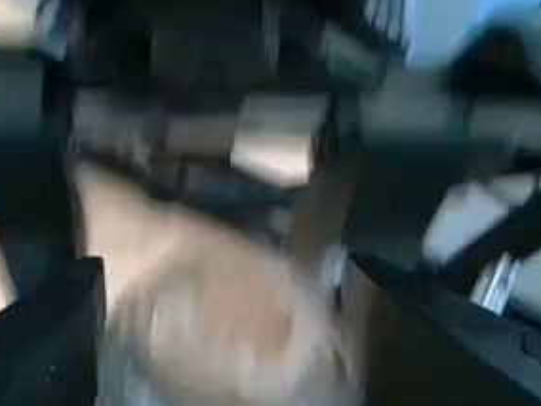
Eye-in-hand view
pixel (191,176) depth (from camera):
21.3 inches
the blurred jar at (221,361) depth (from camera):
3.6 inches
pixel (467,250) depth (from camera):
23.1 inches
